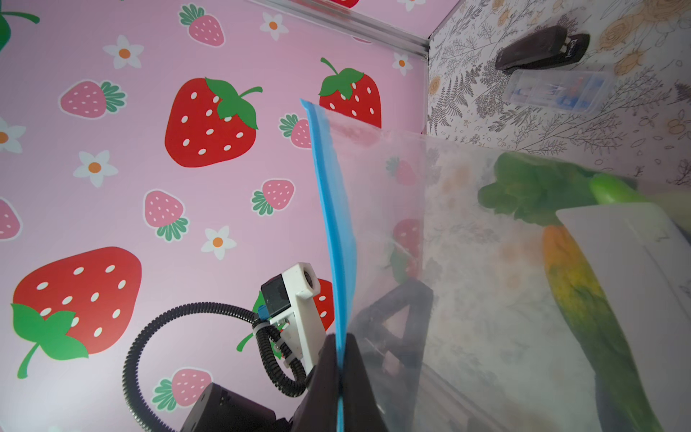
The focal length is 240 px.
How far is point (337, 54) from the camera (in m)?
0.609
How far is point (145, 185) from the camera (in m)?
0.470
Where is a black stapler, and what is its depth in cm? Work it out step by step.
Position in the image: (548, 48)
Opposite edges: (539, 31), (545, 68)
Apparent size = √((545 − 539)² + (68 − 31)²) = 37 px
Real size ≈ 4.5 cm
Depth = focal length × real size ÷ apparent size = 240 × 4.5 ÷ 37 = 29.2 cm
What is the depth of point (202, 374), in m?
0.471
